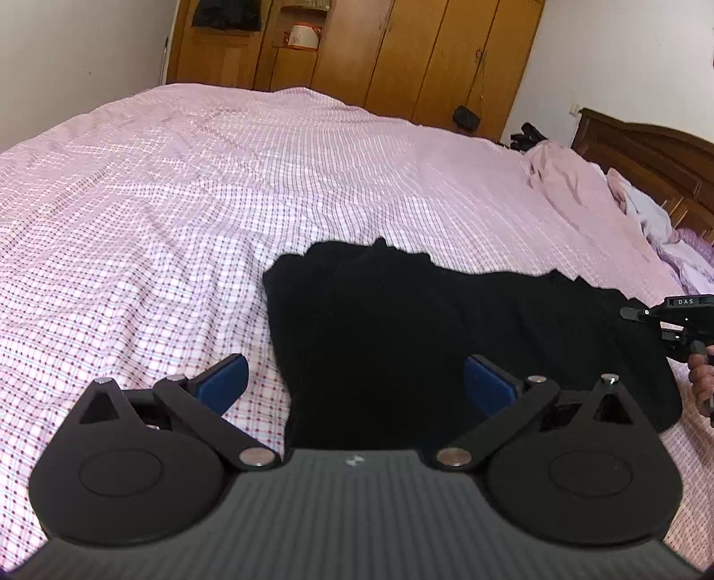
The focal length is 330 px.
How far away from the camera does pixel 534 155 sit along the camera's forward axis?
1328 mm

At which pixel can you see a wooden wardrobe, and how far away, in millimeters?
(357, 45), 2058 millimeters

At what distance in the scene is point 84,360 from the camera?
15.1 cm

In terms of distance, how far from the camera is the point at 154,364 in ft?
0.564

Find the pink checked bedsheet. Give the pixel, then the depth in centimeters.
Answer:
[179, 201], 32.3 centimeters

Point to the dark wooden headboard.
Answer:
(647, 152)

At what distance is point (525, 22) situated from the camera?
6.310ft

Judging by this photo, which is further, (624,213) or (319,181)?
(624,213)

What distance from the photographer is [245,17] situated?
2110 mm

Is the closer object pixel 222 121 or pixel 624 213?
pixel 222 121

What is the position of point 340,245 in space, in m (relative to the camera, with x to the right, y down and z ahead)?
(-0.013, -0.033, 0.313)

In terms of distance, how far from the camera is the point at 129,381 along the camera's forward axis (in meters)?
0.155

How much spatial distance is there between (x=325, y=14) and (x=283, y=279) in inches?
117.62

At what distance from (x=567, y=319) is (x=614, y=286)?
24.6 cm

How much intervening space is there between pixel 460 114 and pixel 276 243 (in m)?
2.657

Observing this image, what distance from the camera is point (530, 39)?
79.46 inches

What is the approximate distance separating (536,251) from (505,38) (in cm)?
272.6

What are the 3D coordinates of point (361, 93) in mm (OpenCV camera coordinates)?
(54, -1441, 2285)

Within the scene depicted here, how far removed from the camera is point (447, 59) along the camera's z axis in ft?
7.095

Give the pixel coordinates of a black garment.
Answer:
[429, 330]

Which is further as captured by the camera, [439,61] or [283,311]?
[439,61]
